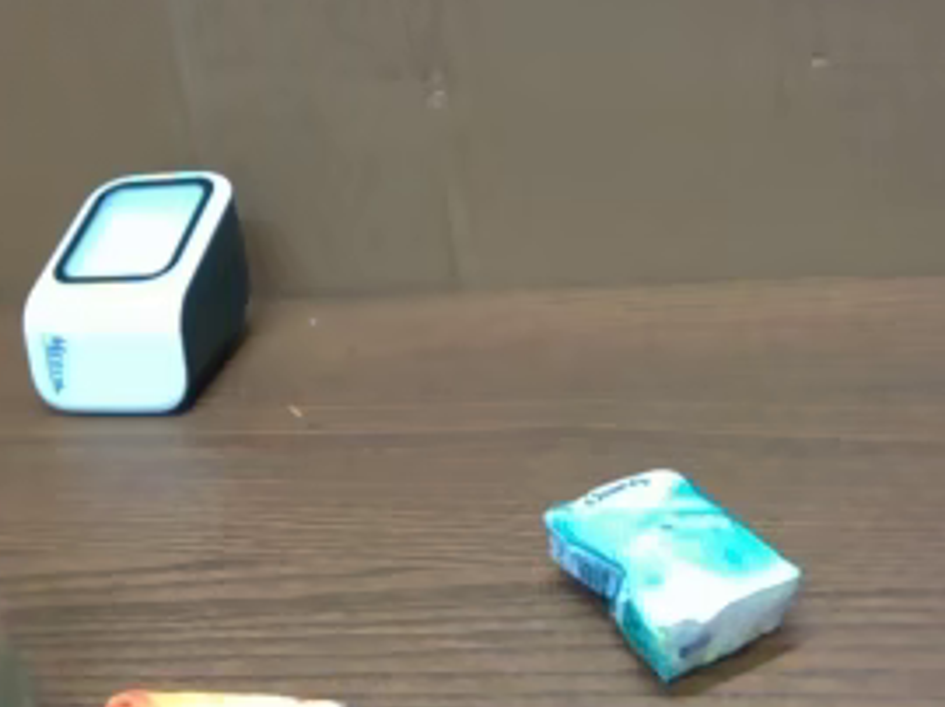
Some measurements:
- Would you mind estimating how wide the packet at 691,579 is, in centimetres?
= 6.9
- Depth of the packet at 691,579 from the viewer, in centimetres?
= 34.6
